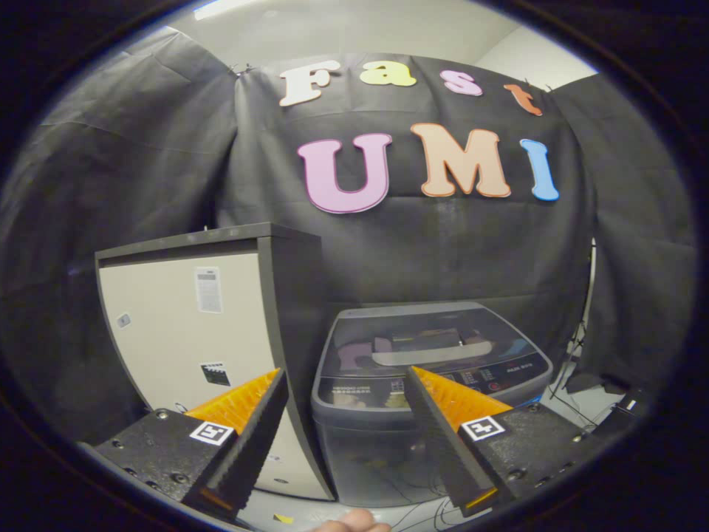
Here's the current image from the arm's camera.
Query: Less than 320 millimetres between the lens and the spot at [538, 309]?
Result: no
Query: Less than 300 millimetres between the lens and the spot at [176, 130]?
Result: no
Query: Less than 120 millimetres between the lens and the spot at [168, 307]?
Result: no
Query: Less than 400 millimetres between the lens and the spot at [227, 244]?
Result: yes
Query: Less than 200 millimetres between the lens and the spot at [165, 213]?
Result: no
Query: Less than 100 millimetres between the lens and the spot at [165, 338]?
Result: no
